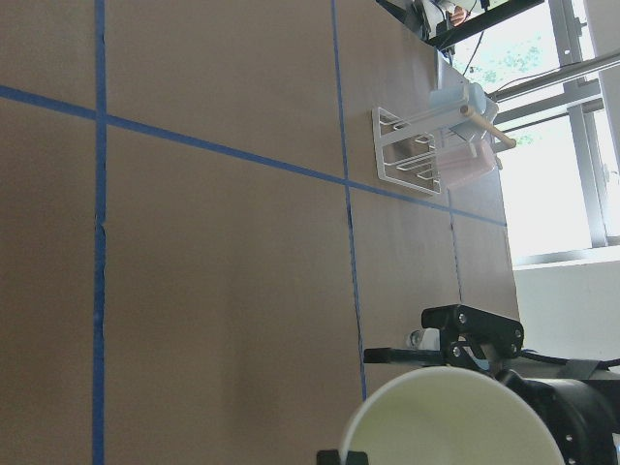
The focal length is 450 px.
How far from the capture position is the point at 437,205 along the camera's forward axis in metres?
0.977

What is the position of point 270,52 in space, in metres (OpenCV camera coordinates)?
(-0.055, -0.254, 0.627)

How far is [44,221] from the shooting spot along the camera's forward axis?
1.220 feet

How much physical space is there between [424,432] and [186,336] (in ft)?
0.932

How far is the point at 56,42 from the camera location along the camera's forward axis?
402 millimetres

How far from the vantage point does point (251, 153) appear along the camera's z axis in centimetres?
56.8

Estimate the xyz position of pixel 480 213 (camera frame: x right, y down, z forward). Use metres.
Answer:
(0.441, -0.056, 1.172)

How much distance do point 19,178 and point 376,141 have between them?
0.579 metres

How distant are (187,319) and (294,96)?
35.9cm

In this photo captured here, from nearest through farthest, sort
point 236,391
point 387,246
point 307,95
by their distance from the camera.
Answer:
point 236,391
point 307,95
point 387,246

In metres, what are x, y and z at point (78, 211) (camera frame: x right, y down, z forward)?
(-0.203, -0.021, 0.395)

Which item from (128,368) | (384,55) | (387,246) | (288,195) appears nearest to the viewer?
(128,368)

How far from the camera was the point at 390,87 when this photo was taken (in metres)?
0.892

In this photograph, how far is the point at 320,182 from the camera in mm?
668

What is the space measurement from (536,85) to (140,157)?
1215 millimetres

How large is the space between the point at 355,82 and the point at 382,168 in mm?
156

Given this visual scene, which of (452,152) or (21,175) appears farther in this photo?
(452,152)

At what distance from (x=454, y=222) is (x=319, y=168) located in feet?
1.598

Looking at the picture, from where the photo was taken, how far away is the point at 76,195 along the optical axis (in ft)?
1.296

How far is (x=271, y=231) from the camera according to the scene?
57.5cm

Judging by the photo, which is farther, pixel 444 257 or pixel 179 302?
pixel 444 257

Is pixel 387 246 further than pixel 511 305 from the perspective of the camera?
No

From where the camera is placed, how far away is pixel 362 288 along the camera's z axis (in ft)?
2.331
